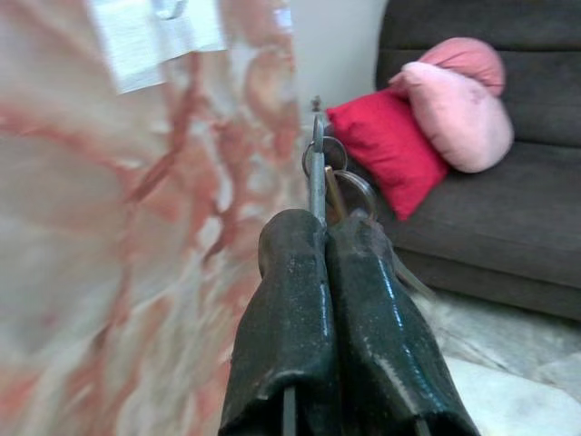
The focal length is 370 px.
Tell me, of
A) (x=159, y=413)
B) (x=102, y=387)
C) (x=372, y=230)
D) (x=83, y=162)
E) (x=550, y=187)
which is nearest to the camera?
(x=372, y=230)

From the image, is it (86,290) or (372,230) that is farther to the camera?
(86,290)

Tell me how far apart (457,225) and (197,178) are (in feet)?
2.784

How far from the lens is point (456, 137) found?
90.0cm

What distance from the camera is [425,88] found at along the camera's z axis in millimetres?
915

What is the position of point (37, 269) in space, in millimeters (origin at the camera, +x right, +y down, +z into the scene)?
(-120, 25, 174)

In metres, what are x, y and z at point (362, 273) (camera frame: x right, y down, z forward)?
(0.013, 0.011, 0.068)

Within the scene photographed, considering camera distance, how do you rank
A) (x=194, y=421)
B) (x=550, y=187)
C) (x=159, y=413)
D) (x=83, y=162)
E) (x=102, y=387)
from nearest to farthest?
(x=83, y=162), (x=102, y=387), (x=159, y=413), (x=194, y=421), (x=550, y=187)

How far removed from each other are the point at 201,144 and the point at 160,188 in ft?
0.157

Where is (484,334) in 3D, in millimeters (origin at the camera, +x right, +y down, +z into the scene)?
(553, 338, 1038)

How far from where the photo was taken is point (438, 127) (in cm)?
91.7

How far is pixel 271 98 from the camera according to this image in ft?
1.091

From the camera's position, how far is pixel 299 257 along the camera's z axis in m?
0.071

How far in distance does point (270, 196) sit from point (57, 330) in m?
0.208

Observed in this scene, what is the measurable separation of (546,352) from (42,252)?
118.2 cm

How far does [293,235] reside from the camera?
80 millimetres

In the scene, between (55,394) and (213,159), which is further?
(213,159)

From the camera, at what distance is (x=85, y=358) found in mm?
202

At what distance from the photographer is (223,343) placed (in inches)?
12.51

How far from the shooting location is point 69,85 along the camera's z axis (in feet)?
0.577

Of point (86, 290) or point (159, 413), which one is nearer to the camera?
point (86, 290)

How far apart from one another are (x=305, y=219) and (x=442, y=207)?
952 millimetres

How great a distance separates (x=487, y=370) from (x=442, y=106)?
0.686 m
